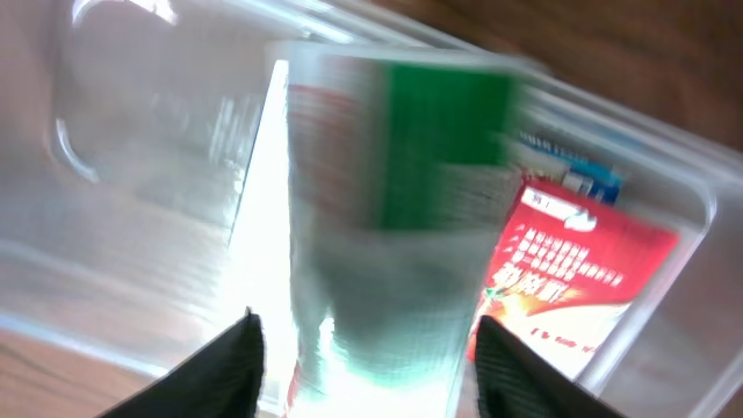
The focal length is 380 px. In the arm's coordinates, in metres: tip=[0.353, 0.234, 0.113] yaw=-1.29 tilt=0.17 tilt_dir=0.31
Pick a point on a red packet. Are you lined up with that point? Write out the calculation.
Red packet: pixel (578, 256)
Spot straight below the gripper: (370, 214)
Offset right in the image ~ 0.082 m
Offset up in the image ~ 0.002 m
Image right, in the arm's axes = (cos(yaw), sin(yaw)) = (cos(-1.29), sin(-1.29)) = (0.277, -0.961)
Image up, in the arm's axes = (-sin(yaw), cos(yaw)) = (0.961, 0.277)
Move = offset right * image right + offset up * image up = 0.082 * (0.277, -0.961) + 0.002 * (0.961, 0.277) = (0.025, -0.078) m
New position = tip + move = (0.353, 0.234) + (0.025, -0.078) = (0.378, 0.156) m
Distance to move = sqrt(0.025**2 + (-0.078)**2) = 0.082 m
Lined up (within 0.02 m)? 0.082 >= 0.02, so no
